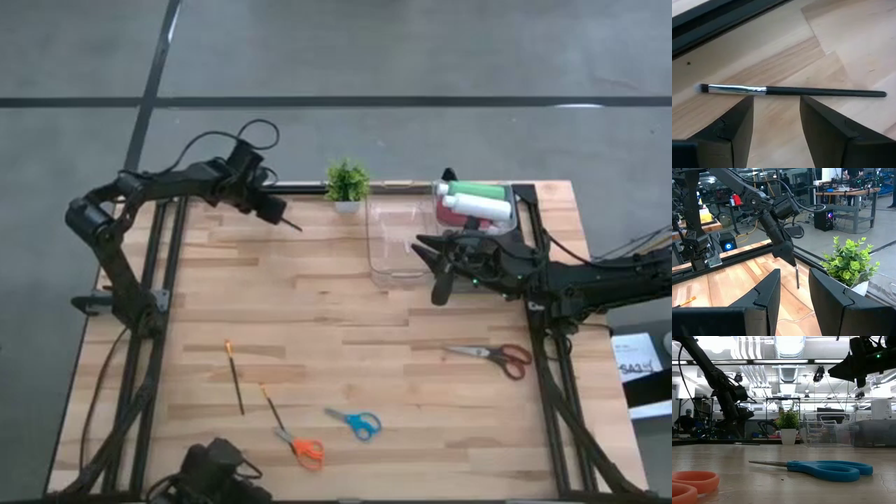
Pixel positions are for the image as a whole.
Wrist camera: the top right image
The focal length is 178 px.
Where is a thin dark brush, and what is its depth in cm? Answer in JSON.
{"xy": [793, 91], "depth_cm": 13.7}
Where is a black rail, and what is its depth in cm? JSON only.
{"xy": [695, 25], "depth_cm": 11.8}
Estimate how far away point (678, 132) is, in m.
0.125
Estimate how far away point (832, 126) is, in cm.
6.8
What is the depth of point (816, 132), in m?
0.082
